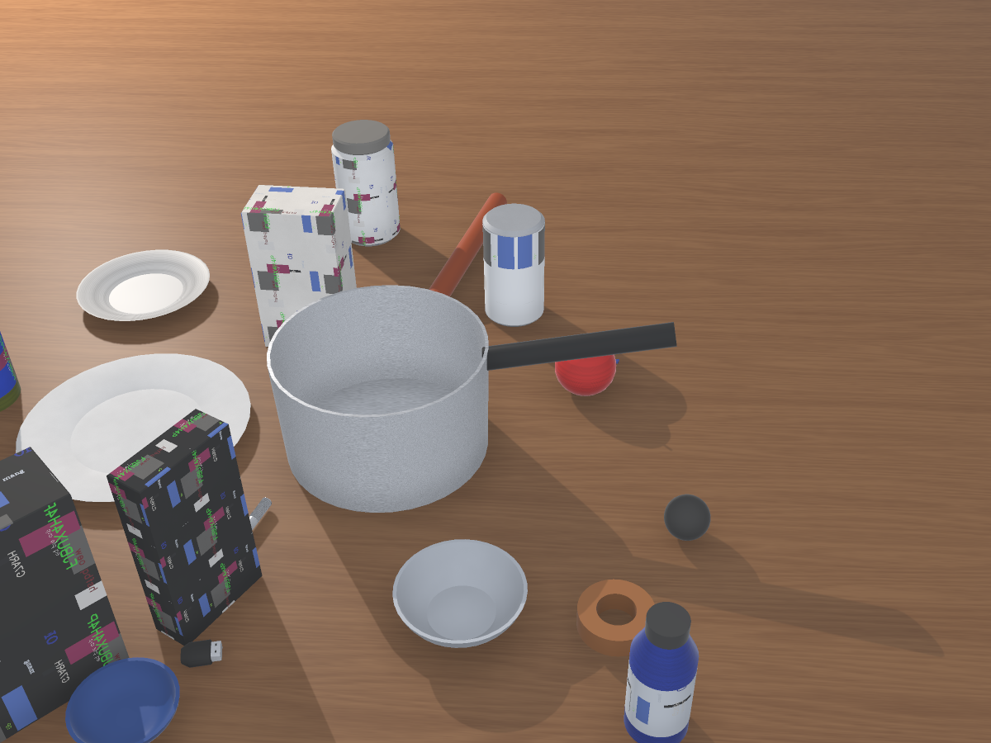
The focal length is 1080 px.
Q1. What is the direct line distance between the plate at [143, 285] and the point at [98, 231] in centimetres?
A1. 16.2 cm

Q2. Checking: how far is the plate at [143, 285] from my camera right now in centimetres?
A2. 126.9 cm

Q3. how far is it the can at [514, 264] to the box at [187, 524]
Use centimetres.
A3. 47.4 cm

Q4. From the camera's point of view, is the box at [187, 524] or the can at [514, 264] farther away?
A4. The can

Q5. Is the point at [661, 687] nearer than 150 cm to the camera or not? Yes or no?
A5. Yes

